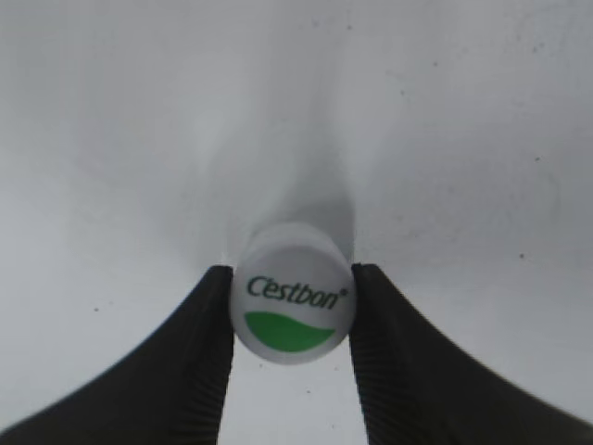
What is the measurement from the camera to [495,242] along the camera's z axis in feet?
0.39

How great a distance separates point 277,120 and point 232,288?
4.2 cm

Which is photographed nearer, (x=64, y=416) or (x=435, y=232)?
(x=64, y=416)

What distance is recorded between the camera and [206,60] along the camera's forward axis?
0.344 feet

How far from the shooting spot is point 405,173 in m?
0.11

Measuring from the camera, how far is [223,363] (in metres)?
0.10

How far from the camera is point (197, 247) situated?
4.67 inches

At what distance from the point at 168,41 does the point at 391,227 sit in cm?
7.0

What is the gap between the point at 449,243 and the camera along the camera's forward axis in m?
0.12

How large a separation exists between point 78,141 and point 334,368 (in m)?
0.09

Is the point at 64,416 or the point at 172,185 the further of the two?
the point at 172,185

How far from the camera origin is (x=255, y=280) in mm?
104

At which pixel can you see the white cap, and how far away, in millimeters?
(294, 304), 104 millimeters

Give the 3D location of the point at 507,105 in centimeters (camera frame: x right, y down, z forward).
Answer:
(4.9, -2.4, 10.8)

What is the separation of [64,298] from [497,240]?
0.12 meters

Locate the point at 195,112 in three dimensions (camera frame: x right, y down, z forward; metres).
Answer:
(-0.025, -0.022, 0.108)

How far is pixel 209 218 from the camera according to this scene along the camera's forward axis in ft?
0.38

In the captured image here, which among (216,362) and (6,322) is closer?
(216,362)
